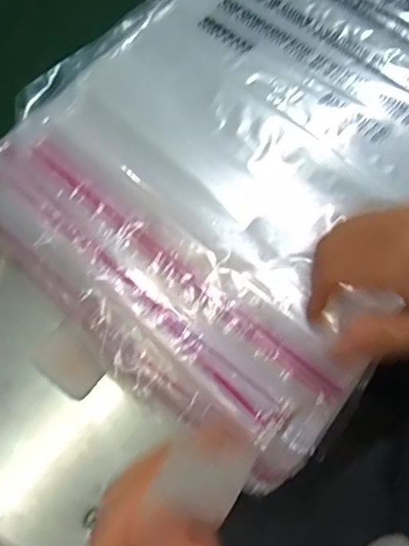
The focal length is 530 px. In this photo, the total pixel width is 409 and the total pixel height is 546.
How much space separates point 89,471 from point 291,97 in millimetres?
296

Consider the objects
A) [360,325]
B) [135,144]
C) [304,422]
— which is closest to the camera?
[360,325]

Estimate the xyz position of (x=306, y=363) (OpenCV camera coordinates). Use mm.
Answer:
(64, 54, 337)

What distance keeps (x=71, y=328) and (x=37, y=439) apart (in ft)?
0.245

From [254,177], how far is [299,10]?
0.510 ft

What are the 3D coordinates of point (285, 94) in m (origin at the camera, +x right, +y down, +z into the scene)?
(0.060, -0.133, 0.377)

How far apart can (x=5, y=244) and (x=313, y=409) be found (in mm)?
247

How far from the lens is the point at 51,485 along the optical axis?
396 mm

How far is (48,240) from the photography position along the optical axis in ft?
1.260

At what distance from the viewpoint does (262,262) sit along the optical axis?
0.356m

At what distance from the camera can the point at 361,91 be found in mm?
374

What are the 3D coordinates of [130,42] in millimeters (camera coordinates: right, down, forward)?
(-60, -184, 410)

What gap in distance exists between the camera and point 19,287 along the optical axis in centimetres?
43.1

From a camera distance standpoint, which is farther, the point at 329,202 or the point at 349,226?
the point at 329,202

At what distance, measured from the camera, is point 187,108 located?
0.388 metres

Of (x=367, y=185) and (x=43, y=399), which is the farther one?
(x=43, y=399)

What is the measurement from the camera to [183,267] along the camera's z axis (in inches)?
14.16

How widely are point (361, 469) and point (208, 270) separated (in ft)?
0.782

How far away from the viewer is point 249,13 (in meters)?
0.405

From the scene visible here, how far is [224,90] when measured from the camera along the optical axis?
1.262ft

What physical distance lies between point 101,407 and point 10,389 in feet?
0.227

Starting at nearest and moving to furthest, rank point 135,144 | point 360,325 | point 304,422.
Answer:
point 360,325 < point 304,422 < point 135,144

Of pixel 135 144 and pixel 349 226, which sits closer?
pixel 349 226
